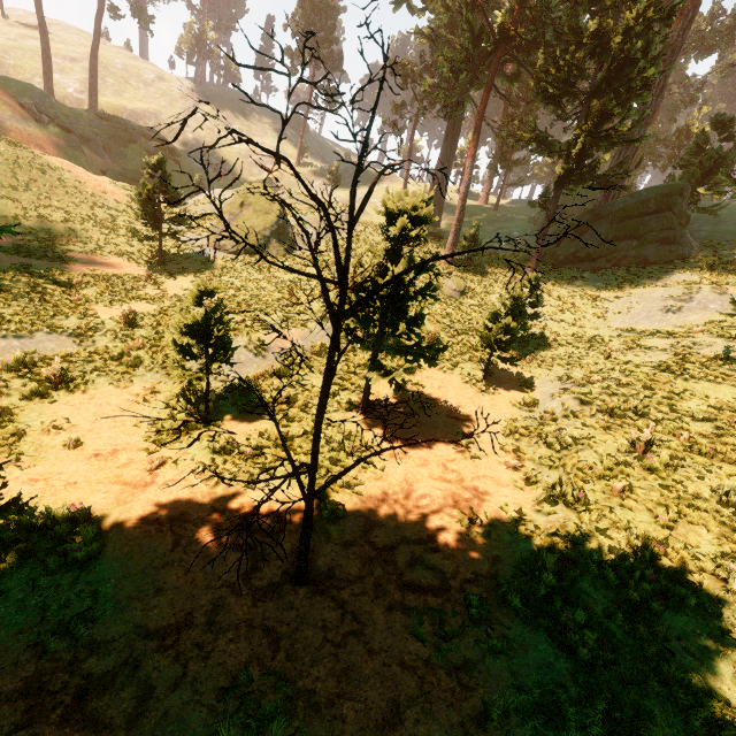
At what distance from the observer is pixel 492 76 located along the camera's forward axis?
2561cm

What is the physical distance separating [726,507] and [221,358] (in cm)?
1139

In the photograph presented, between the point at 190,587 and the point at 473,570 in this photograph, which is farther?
the point at 473,570

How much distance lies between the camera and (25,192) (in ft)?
78.4

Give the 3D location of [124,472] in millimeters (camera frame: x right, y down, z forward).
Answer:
(-5117, 2190, 7742)

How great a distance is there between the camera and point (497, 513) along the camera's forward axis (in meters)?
7.66

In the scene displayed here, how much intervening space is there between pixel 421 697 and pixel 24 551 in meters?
6.25

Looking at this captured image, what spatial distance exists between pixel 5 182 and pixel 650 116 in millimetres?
43358

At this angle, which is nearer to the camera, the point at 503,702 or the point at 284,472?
the point at 503,702

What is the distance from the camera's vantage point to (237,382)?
1201cm

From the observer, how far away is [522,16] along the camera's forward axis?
25.1 meters

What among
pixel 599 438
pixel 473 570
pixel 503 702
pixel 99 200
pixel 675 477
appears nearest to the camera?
pixel 503 702

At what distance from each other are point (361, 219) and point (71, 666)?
3761cm

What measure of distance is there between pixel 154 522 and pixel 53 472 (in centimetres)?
282

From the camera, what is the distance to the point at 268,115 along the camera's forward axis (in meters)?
74.4

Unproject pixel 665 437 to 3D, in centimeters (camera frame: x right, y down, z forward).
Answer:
(789, 185, 977)

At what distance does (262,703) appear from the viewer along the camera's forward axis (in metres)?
4.25

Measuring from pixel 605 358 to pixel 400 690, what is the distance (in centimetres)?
1525

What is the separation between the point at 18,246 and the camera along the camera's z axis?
20016mm

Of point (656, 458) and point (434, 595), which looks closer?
point (434, 595)

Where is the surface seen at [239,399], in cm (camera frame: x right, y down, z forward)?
(-387, 95, 1109)

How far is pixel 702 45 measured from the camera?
47.3 metres

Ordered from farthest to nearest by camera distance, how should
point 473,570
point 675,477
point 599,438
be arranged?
1. point 599,438
2. point 675,477
3. point 473,570
